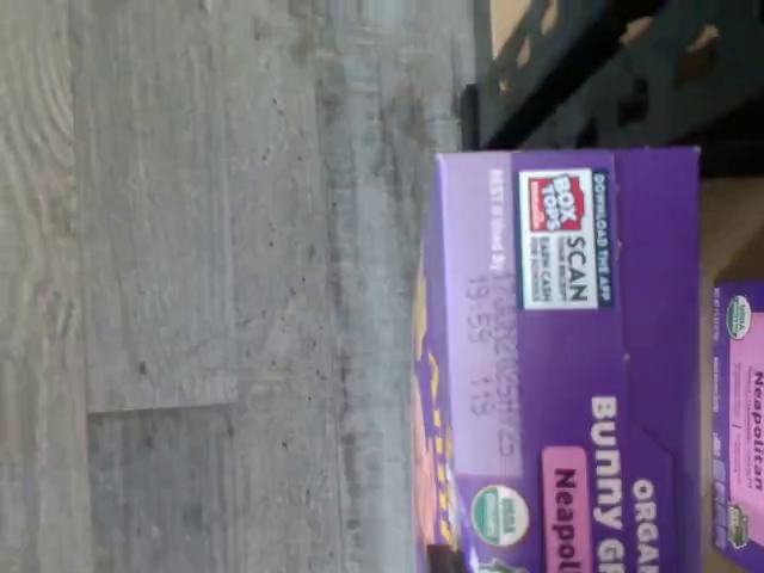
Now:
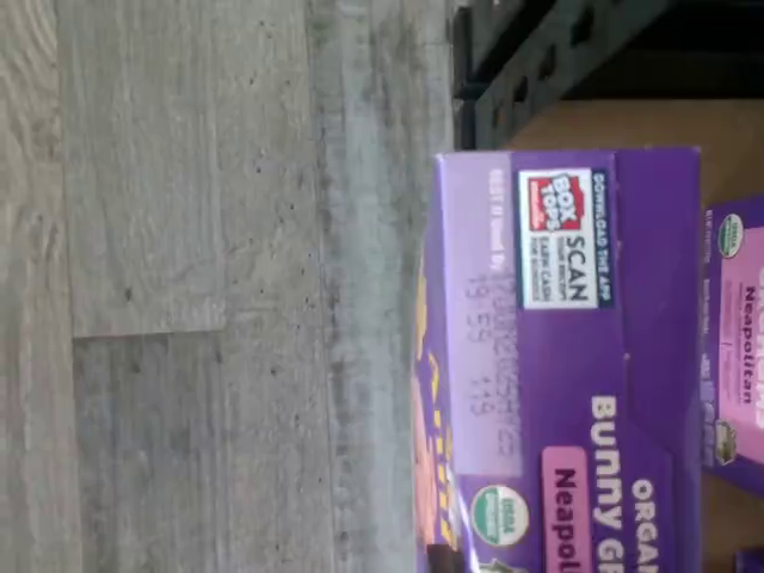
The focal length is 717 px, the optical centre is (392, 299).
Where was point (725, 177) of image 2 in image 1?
[733, 255]
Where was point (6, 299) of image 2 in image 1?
[22, 375]
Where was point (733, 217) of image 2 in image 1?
[740, 299]
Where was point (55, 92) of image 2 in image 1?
[72, 169]
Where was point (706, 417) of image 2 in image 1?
[717, 496]
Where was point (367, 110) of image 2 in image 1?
[377, 184]
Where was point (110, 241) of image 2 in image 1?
[124, 317]
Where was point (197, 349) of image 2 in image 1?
[209, 423]
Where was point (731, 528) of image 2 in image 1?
out of view
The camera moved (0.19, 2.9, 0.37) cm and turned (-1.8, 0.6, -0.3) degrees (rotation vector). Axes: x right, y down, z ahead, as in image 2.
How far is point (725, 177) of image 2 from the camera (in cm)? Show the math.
Match in image 1: (733, 255)
Lens distortion: small
Corrected for the turn = (733, 255) rotated by (1.8, -0.6, 0.3) degrees = (725, 234)
Shift in y = 234 - 177 = 57 px
Pixels from centre = 234 - 299 = -65 px
Depth = (focal length * move down - pixels from centre * move ahead) / shift = (717 * 2.9 - (-65) * 0.37) / 57 = (2079.3 - (-24.05)) / 57 = 2103.35 / 57 = 36.9 cm
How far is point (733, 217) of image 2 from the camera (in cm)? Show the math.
Match in image 1: (740, 299)
Lens distortion: small
Corrected for the turn = (740, 299) rotated by (1.8, -0.6, 0.3) degrees = (731, 278)
Shift in y = 278 - 217 = 61 px
Pixels from centre = 278 - 299 = -21 px
Depth = (focal length * move down - pixels from centre * move ahead) / shift = (717 * 2.9 - (-21) * 0.37) / 61 = (2079.3 - (-7.77)) / 61 = 2087.07 / 61 = 34.2 cm
